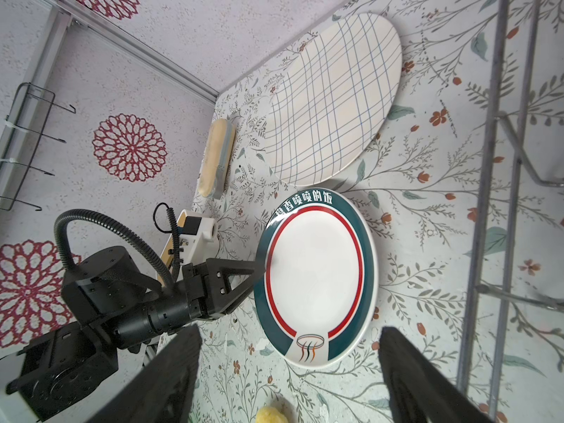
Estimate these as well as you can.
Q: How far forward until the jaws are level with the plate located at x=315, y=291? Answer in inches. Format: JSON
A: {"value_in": 6.6}
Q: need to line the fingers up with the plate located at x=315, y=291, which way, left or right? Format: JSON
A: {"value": "right"}
